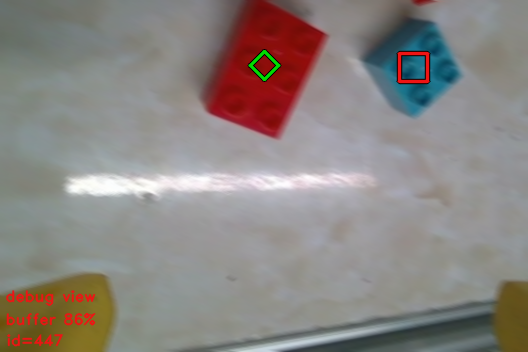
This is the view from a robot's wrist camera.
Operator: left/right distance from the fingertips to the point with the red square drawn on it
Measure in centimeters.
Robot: 4.7 centimeters right.
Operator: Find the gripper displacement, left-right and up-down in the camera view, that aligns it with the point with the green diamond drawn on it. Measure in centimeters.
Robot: Shift it 1.6 centimeters left and 2.9 centimeters up.
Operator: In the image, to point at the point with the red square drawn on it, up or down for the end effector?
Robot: Up, as the camera sees it.
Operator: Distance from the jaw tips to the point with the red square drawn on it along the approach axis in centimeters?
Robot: Still 11.0 centimeters.
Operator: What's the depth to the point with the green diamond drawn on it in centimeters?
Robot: Roughly 15.9 centimeters from the viewpoint.
